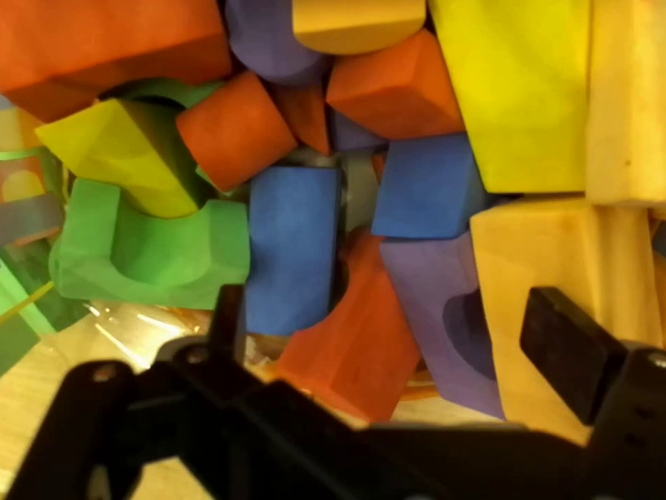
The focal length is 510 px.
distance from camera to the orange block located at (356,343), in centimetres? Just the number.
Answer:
19.4
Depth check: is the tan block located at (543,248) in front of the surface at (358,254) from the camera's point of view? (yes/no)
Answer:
yes
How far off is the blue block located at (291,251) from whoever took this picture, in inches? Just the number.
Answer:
8.0
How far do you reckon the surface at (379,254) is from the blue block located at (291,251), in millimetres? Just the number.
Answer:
35
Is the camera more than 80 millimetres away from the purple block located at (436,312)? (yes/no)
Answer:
yes
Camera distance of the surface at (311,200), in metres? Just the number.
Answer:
0.198
